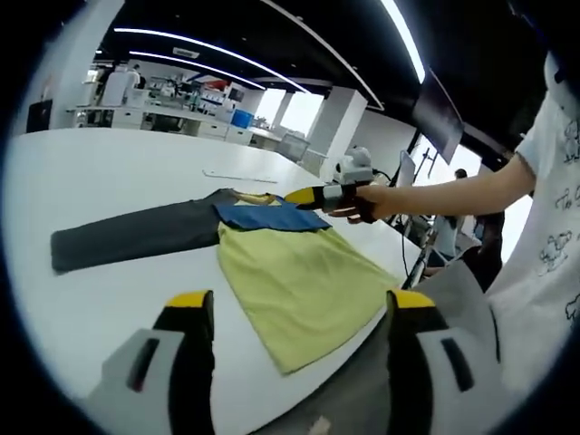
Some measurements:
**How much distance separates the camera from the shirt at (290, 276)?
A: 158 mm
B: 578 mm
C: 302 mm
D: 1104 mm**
C

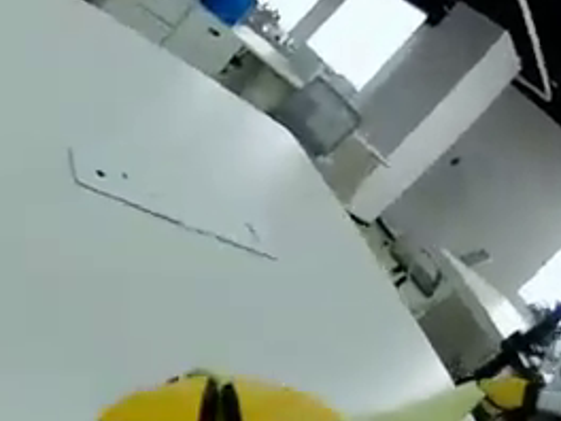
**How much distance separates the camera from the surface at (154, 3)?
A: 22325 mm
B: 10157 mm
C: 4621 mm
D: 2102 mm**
D

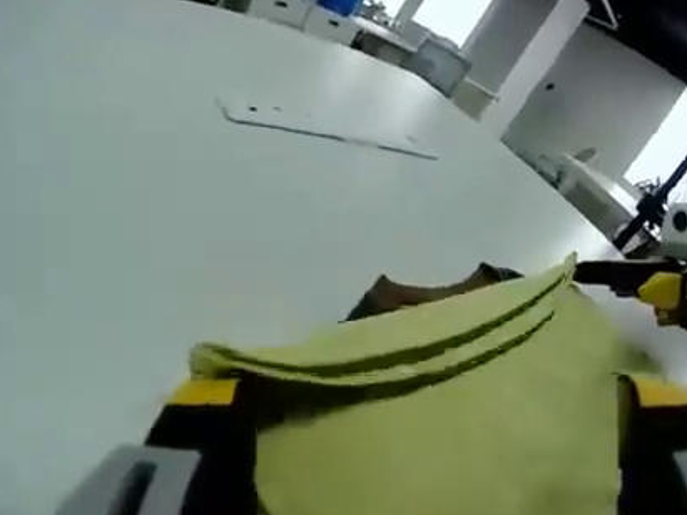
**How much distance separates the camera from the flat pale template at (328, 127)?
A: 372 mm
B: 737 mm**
A

